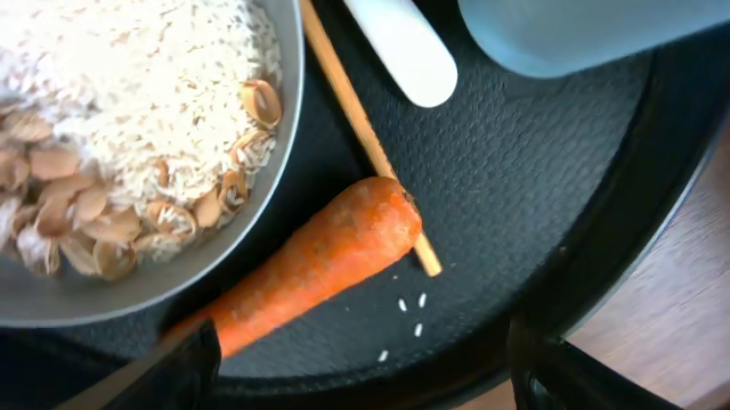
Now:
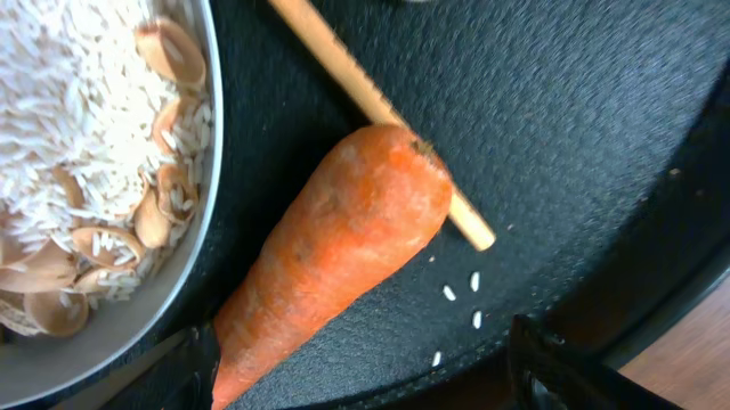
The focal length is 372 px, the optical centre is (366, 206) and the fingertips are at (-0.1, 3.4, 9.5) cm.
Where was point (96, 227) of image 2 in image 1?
[167, 203]
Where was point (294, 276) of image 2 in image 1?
[311, 262]
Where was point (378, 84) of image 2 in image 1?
[385, 151]
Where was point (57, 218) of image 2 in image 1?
[147, 190]
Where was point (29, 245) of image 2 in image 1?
[117, 205]
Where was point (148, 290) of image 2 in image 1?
[189, 258]
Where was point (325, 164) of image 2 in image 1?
[346, 194]
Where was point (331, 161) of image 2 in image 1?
[351, 192]
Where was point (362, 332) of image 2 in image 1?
[332, 324]
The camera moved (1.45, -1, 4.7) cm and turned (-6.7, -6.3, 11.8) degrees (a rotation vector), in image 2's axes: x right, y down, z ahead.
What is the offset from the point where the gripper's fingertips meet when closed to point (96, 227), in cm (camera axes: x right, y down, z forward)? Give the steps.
Match in image 1: (167, 203)
Lens distortion: small
Corrected for the turn = (167, 203) rotated by (6.7, 6.3, -11.8) degrees = (215, 196)
Shift in x = 215 − 96 = 119 px
Pixels from centre = 215 − 366 = -151 px
Depth = (focal length × move right − pixels from centre × move ahead) ÷ shift = (372 × 1.45 − (-151) × 4.7) ÷ 119 = (539.4 − (-709.7)) ÷ 119 = 1249.1 ÷ 119 = 10.5 cm
Right of the camera = (x − centre x) × depth ÷ focal length = (96 − 366) × 10.5 ÷ 372 = -7.6 cm
Down from the camera = (y − centre y) × depth ÷ focal length = (227 − 206) × 10.5 ÷ 372 = 0.6 cm
Offset = (right, down, depth) − fingertips = (-7.6, 0.6, 10.5) − (-0.1, 3.4, 9.5) = (-7.5, -2.8, 1.0) cm
Between the fingers? no
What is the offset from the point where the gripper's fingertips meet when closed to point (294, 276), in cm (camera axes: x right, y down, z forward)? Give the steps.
Match in image 1: (311, 262)
Lens distortion: small
Corrected for the turn = (311, 262) rotated by (6.7, 6.3, -11.8) degrees = (360, 224)
Shift in x = 360 − 294 = 66 px
Pixels from centre = 360 − 366 = -6 px
Depth = (focal length × move right − pixels from centre × move ahead) ÷ shift = (372 × 1.45 − (-6) × 4.7) ÷ 66 = (539.4 − (-28.2)) ÷ 66 = 567.6 ÷ 66 = 8.6 cm
Right of the camera = (x − centre x) × depth ÷ focal length = (294 − 366) × 8.6 ÷ 372 = -1.7 cm
Down from the camera = (y − centre y) × depth ÷ focal length = (276 − 206) × 8.6 ÷ 372 = 1.6 cm
Offset = (right, down, depth) − fingertips = (-1.7, 1.6, 8.6) − (-0.1, 3.4, 9.5) = (-1.6, -1.8, -0.9) cm
Between the fingers? no
